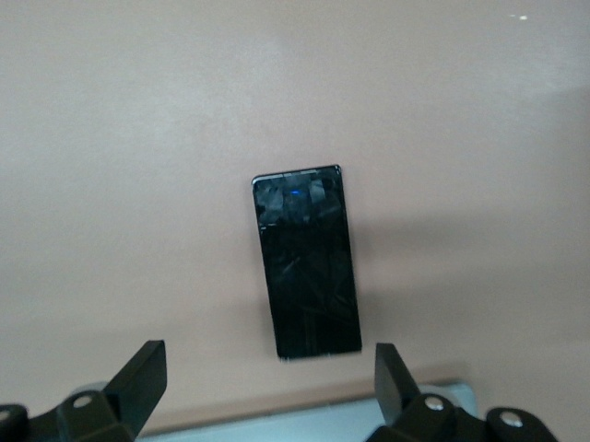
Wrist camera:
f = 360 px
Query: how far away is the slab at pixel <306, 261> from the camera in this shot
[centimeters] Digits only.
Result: 28.5
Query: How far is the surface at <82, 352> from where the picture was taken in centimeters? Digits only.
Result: 30.4
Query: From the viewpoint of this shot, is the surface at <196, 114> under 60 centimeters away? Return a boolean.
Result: true
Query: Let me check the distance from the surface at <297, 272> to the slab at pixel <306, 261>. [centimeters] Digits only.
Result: 1.1
